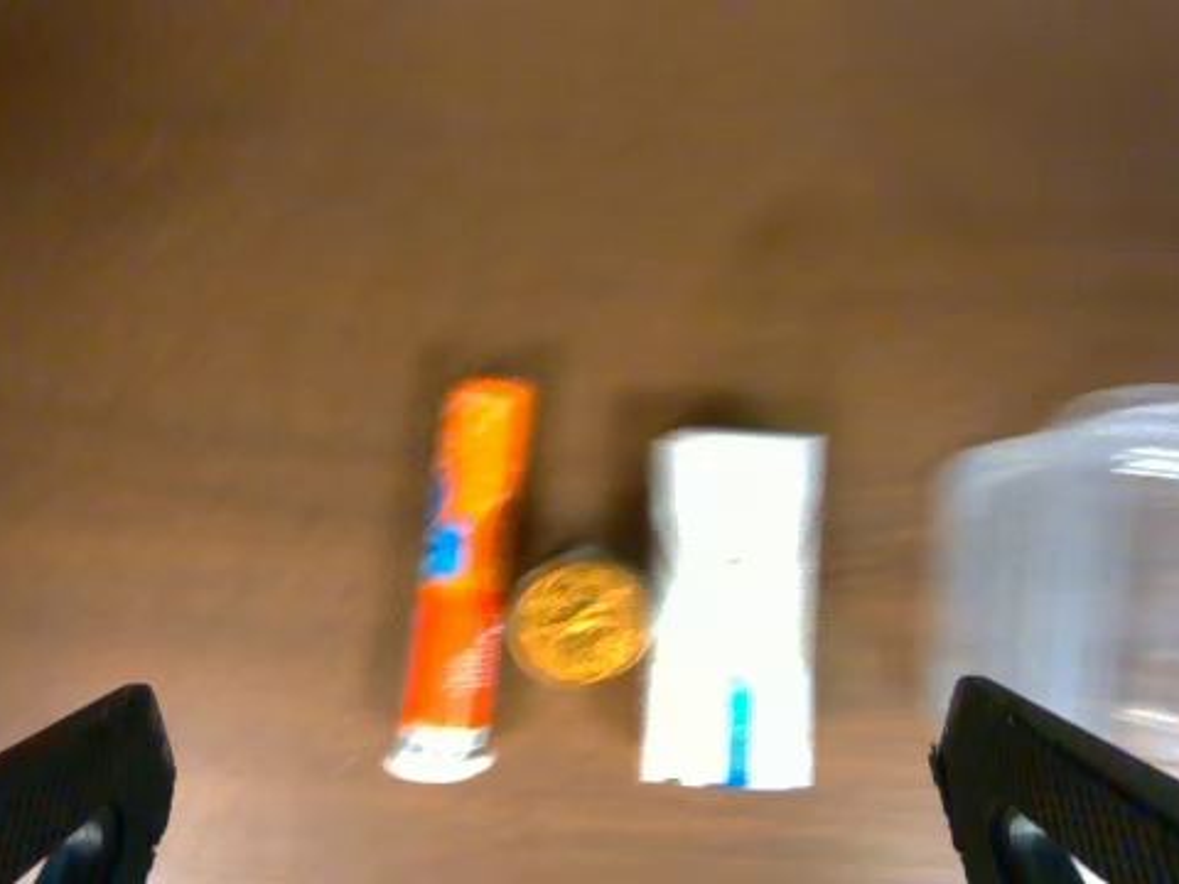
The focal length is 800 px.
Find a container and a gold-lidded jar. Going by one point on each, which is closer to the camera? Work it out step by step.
Container: pixel (1140, 526), depth ≈ 31.0 cm
Gold-lidded jar: pixel (578, 634), depth ≈ 26.3 cm
Comparison: 26.3 < 31.0
Answer: gold-lidded jar
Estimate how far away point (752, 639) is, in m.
0.28
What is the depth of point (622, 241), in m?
0.32
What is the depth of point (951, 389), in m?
0.32
